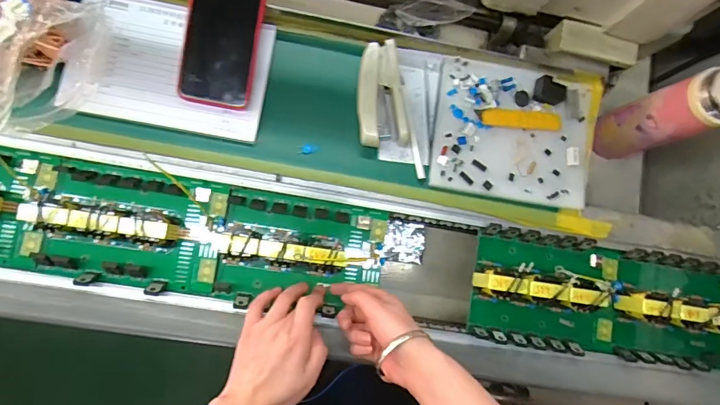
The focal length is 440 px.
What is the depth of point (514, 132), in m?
0.509
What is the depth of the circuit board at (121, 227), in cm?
45.5
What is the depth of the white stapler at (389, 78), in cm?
50.3
